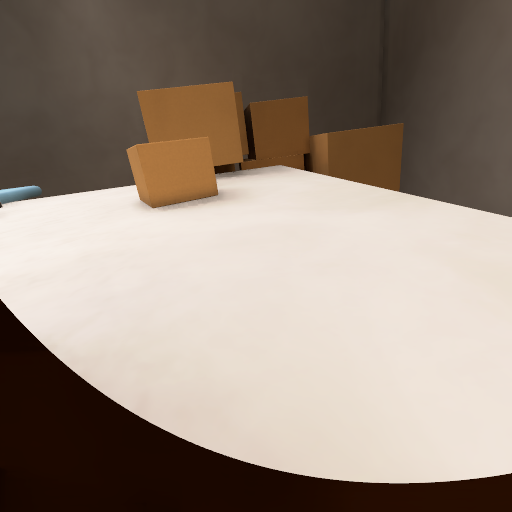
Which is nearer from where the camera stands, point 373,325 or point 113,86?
point 373,325

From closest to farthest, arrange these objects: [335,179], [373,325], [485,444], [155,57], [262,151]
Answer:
[485,444], [373,325], [335,179], [262,151], [155,57]

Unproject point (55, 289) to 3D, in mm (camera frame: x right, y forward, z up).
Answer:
(-210, 293, -35)

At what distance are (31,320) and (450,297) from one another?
12.92 inches

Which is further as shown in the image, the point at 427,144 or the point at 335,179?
the point at 427,144

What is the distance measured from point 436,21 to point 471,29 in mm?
381

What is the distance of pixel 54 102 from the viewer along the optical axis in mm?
2589

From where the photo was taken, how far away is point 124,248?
0.40m

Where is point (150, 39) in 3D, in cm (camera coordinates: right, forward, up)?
(-94.9, 251.6, 194.7)

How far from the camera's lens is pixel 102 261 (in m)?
0.36

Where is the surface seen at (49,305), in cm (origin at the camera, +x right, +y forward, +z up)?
(-19.1, 25.9, -4.6)

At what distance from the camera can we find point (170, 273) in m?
0.29

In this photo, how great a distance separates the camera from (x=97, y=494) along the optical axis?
2.1cm

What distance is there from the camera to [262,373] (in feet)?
0.49

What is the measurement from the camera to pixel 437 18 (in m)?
2.10

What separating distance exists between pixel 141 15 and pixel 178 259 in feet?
10.25

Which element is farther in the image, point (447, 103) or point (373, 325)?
point (447, 103)

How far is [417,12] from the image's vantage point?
7.471 ft

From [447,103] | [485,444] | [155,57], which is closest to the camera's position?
[485,444]

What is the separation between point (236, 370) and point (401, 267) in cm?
17.2

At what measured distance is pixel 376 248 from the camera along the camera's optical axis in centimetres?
28.9

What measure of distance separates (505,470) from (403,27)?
11.070 ft

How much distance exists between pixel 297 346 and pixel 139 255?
0.27 metres
